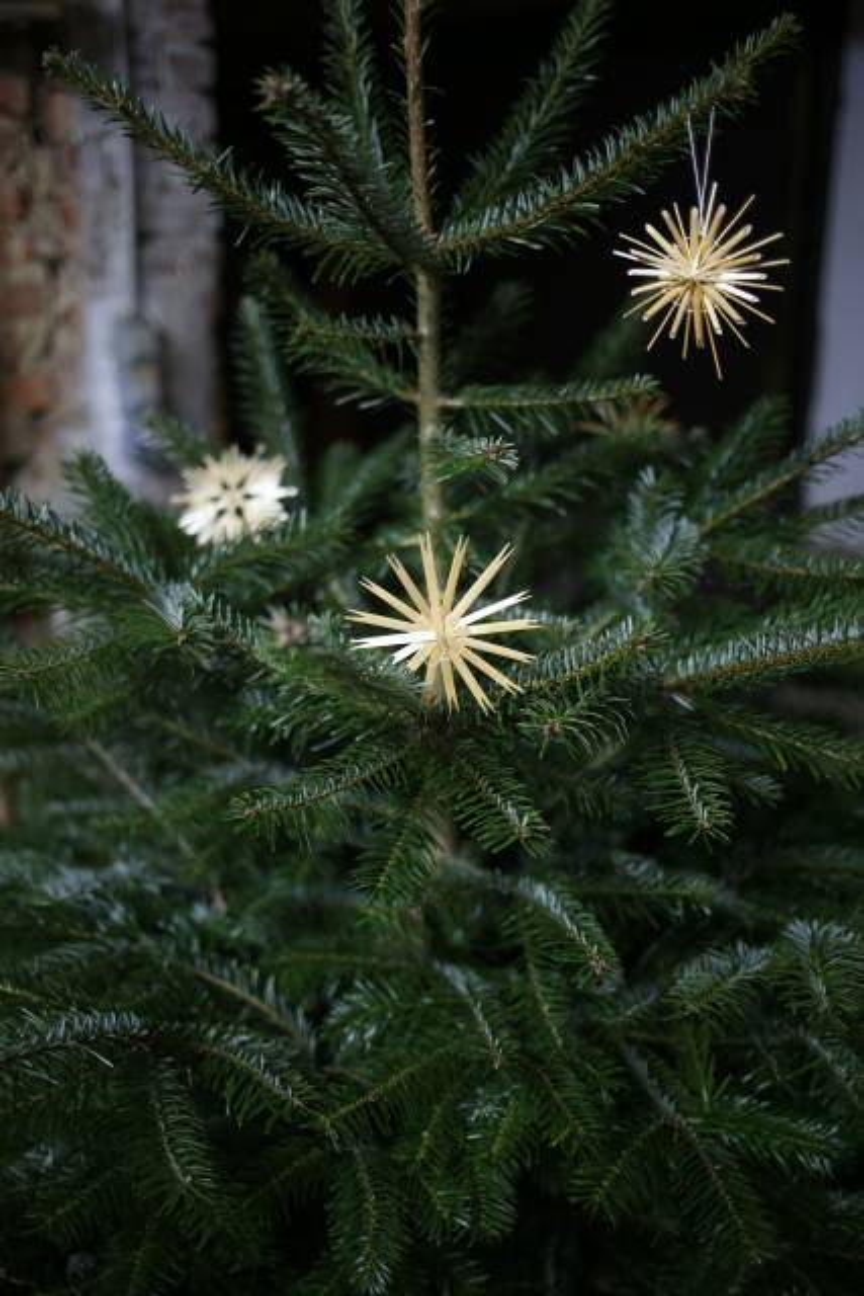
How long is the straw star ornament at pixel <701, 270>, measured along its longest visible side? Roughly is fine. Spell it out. Ten centimetres
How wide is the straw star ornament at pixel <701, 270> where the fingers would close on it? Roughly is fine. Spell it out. Seven centimetres
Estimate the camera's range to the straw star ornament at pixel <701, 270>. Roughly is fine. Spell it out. Seventy centimetres
